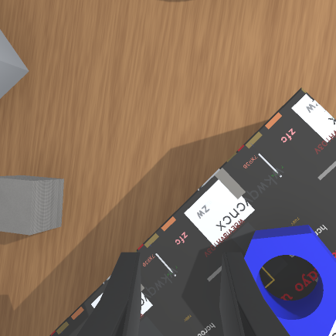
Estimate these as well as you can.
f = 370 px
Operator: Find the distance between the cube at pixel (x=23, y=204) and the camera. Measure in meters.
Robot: 0.242 meters
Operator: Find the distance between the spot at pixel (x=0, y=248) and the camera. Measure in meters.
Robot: 0.289 meters
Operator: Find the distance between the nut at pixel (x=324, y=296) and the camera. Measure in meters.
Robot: 0.133 meters
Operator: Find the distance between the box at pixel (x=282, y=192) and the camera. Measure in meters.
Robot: 0.157 meters
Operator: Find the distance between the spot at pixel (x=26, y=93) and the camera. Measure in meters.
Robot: 0.281 meters
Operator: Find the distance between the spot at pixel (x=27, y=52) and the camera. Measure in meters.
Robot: 0.280 meters
